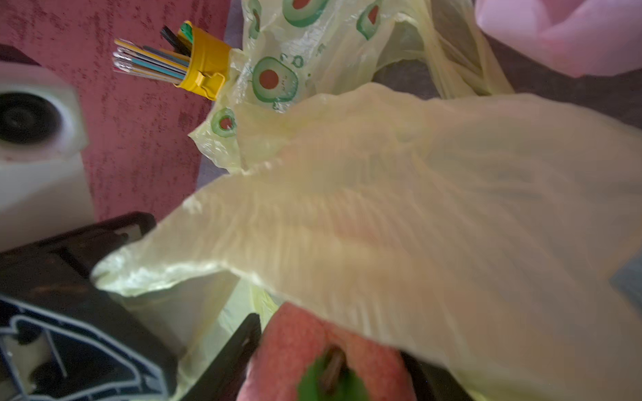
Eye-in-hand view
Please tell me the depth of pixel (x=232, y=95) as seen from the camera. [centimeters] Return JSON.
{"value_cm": 34.1}
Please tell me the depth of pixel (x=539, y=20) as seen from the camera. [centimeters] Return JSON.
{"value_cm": 10.8}
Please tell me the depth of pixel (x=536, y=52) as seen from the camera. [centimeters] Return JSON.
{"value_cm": 12.2}
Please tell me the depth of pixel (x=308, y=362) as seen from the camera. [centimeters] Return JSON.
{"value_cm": 6.8}
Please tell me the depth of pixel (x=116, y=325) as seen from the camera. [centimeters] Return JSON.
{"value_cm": 8.4}
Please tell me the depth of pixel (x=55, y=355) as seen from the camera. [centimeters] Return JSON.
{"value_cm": 9.6}
